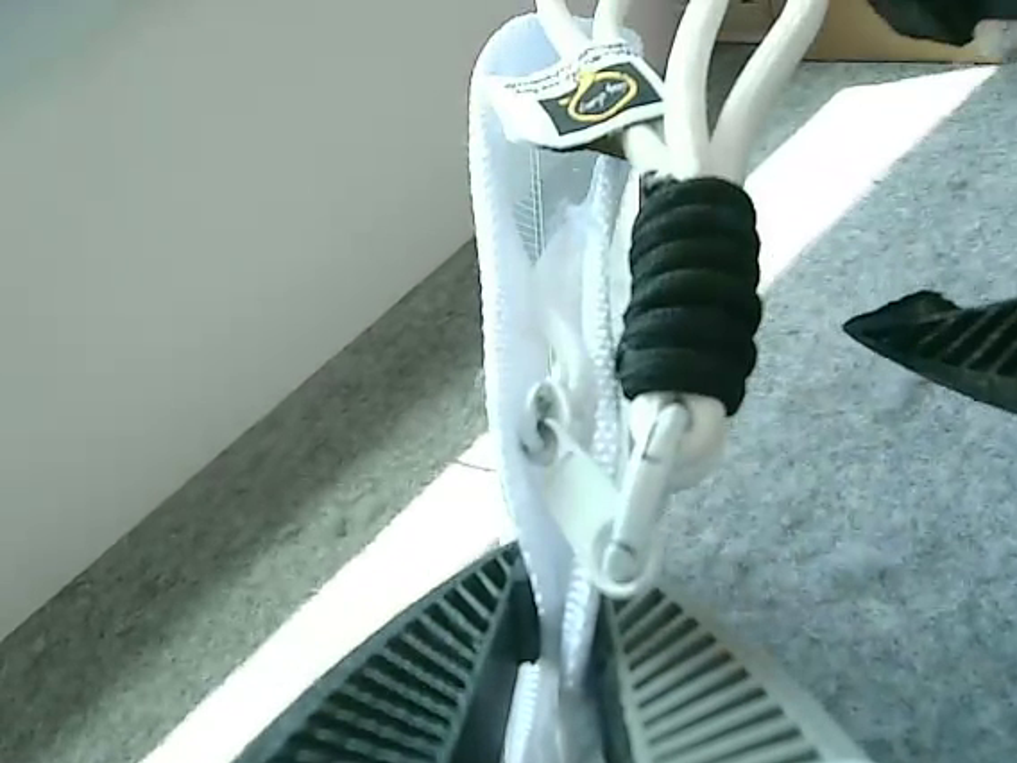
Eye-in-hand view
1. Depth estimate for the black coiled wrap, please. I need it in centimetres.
9.8 centimeters.
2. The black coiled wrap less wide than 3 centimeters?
Yes.
